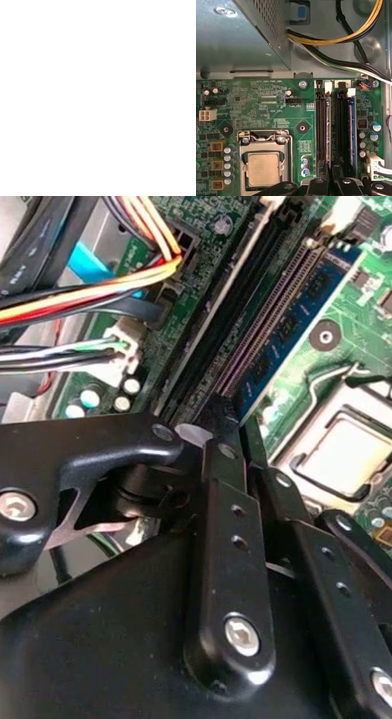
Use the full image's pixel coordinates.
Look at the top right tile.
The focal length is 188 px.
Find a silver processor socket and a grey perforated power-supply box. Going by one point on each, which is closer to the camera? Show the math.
Silver processor socket: at (262, 168), depth ≈ 18.0 cm
Grey perforated power-supply box: at (224, 21), depth ≈ 6.6 cm
Comparison: 6.6 < 18.0
Answer: grey perforated power-supply box
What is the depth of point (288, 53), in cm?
18.1
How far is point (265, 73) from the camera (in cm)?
19.2
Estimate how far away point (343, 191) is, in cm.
8.8
